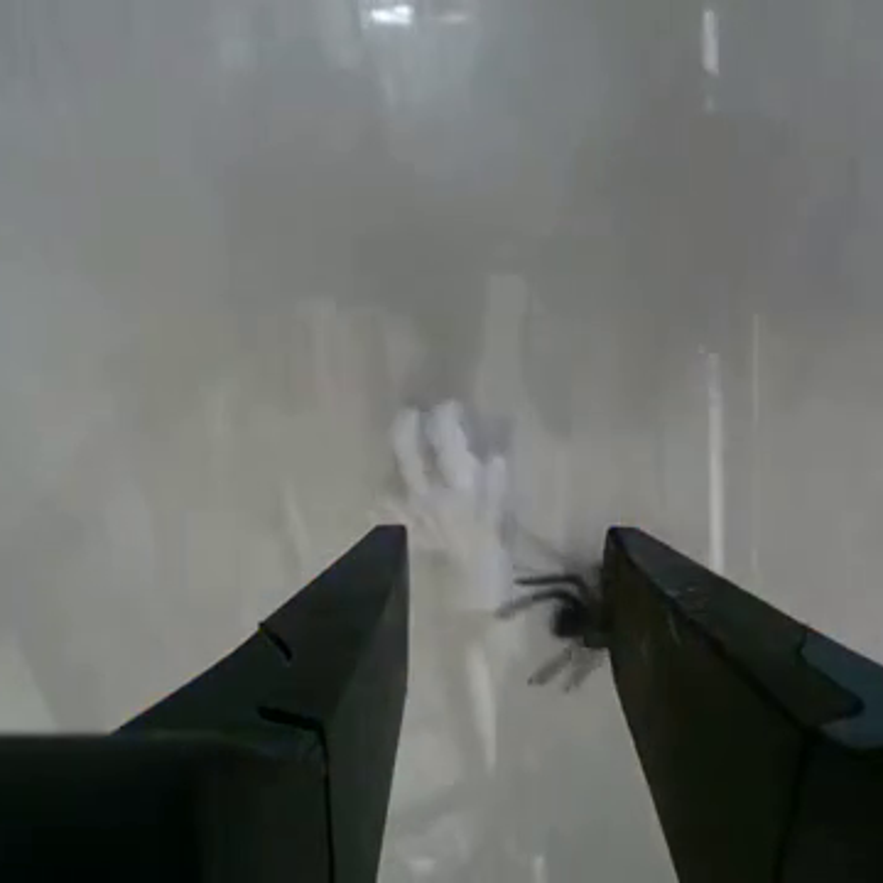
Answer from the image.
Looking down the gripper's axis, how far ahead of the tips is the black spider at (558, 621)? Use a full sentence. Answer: Counting only the direction the gripper points, the black spider at (558, 621) is ahead of the jaw tips by 3.0 centimeters.
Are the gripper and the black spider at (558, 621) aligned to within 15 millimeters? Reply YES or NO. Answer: NO
